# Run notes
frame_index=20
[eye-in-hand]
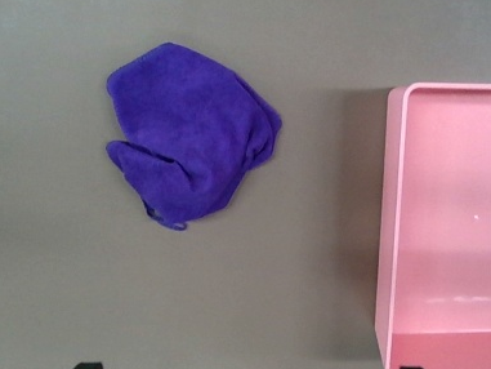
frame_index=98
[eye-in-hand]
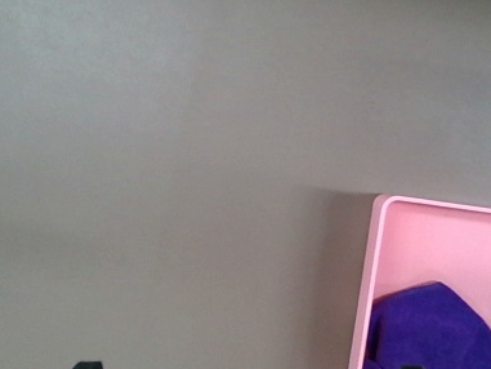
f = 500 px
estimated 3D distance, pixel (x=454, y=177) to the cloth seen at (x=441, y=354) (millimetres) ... 198
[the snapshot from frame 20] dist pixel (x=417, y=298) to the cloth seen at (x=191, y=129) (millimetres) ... 338
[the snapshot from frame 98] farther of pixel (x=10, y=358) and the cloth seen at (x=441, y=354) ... pixel (x=10, y=358)
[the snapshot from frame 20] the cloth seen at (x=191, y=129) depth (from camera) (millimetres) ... 537
